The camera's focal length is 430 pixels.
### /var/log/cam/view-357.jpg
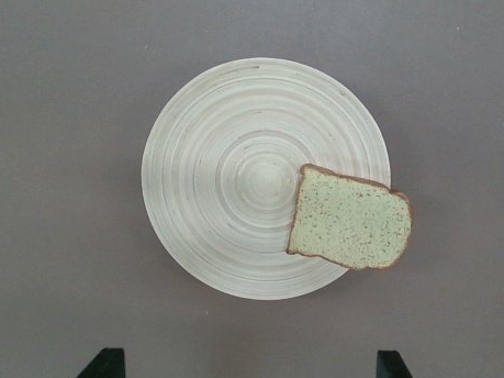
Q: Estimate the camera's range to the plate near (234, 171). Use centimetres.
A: Approximately 54.6 centimeters
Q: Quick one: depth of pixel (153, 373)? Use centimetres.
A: Approximately 63.8 centimeters
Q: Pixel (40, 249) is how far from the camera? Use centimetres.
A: Approximately 60.0 centimeters
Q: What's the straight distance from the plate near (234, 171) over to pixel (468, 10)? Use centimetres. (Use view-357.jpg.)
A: Approximately 33.9 centimeters
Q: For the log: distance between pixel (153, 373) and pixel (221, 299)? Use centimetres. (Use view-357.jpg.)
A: Approximately 16.3 centimeters
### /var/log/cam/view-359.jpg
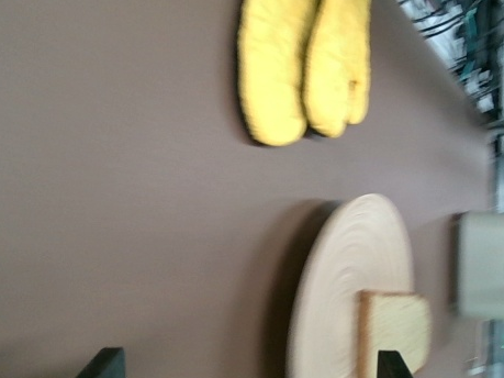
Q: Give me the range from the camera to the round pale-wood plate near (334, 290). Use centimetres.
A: Approximately 43.8 centimeters
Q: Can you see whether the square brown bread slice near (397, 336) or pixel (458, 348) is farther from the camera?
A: Pixel (458, 348)
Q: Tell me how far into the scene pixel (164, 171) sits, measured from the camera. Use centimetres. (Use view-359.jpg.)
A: Approximately 28.5 centimeters
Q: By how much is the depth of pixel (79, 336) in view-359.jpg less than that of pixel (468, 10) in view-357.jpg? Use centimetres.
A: 24.7 centimeters
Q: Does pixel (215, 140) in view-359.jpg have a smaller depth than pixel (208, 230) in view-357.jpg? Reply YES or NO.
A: YES
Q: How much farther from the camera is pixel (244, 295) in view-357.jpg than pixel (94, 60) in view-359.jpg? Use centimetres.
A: 30.7 centimeters
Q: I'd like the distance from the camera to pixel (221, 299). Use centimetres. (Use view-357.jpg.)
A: Approximately 60.3 centimeters
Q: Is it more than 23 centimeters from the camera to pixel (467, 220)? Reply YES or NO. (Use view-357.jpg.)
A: YES
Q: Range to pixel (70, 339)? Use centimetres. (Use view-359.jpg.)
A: Approximately 23.3 centimeters
